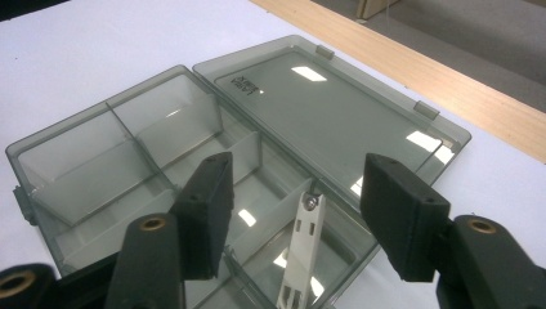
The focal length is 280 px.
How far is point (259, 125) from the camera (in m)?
0.189
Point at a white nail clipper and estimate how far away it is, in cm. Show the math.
Location: (290, 294)
Edges: (288, 249), (316, 255)
Apparent span = √((316 - 288)² + (255 - 249)²) = 29 px
Physical span ≈ 1.5 cm
Distance = focal length · physical span / apparent span = 280 · 1.5 / 29 = 14.5 cm
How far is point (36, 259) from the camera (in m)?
0.174
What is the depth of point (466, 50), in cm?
142.8
